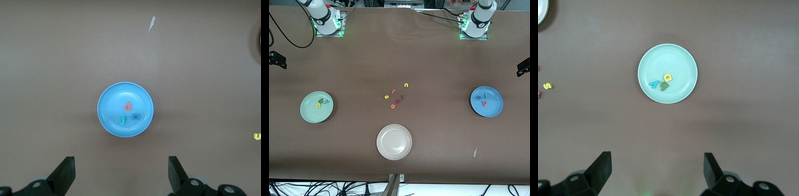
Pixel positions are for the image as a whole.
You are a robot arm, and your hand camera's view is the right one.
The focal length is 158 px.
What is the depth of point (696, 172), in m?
0.637
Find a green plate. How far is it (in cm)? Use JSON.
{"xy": [673, 57], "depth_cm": 53.1}
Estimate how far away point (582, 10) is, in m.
0.500
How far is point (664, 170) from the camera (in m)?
0.633
